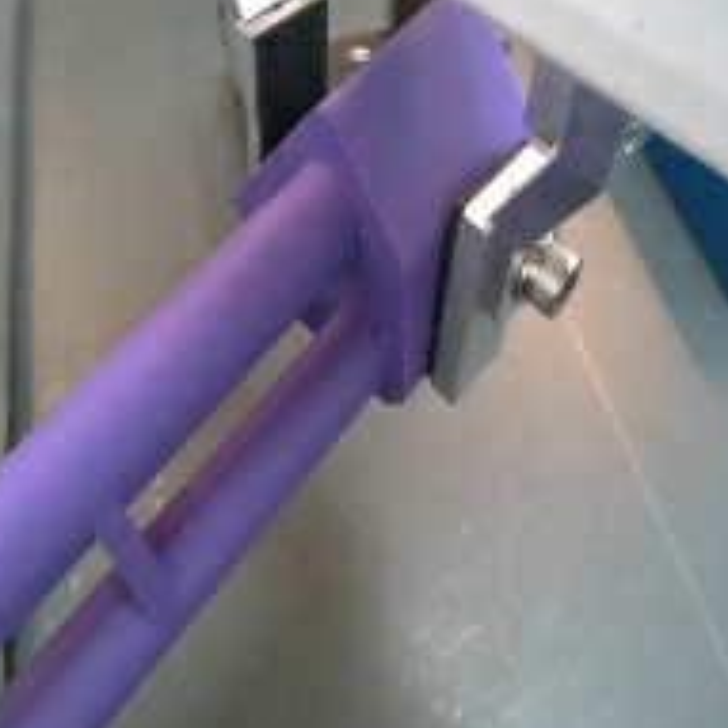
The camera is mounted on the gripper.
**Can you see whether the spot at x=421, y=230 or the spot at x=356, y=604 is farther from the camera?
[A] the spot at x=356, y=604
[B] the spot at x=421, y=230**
A

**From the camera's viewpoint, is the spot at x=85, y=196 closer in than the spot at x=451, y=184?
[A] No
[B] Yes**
A

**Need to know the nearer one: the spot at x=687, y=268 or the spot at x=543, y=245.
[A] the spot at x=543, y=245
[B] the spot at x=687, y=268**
A

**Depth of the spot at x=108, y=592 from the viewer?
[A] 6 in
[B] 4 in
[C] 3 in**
B

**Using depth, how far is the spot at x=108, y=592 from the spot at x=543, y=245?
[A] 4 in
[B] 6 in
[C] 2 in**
A

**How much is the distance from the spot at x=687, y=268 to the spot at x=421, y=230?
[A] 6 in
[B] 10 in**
B

